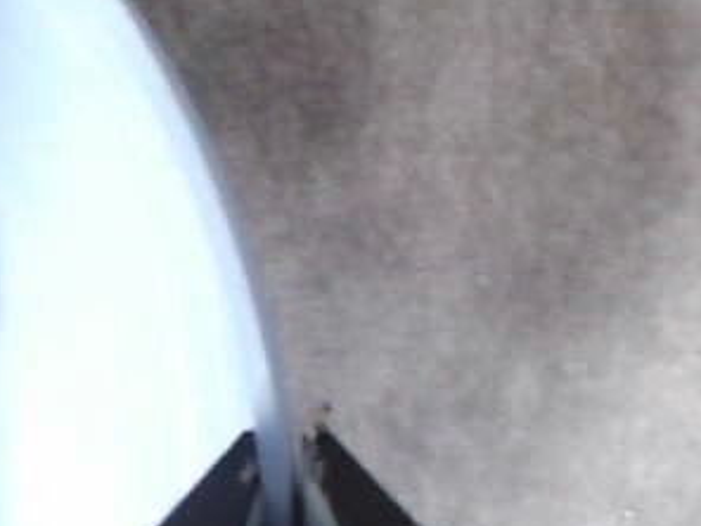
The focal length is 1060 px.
Input: Which lies at the greater depth: the spot at pixel <275, 242> or the spot at pixel <228, 347>?
Output: the spot at pixel <275, 242>
Input: Compared with the plate at pixel <53, 280>, is the spot at pixel <612, 441> farther from the camera?
Output: yes
Input: I need to know if the spot at pixel <505, 103> is closer than 10 centimetres to the camera.
Output: no
Input: Tell me if the spot at pixel <574, 287> is beyond 50 centimetres from the camera.
Output: no
Input: Tell me the distance between the camera and the spot at pixel <600, 138>.
Output: approx. 19.5 centimetres
Input: Tell me how far into the scene the spot at pixel <275, 380> sits, measured from the camera.
Output: approx. 11.8 centimetres
Input: Measure how far the plate at pixel <53, 280> and the spot at pixel <574, 287> are from each other.
Output: approx. 9.5 centimetres
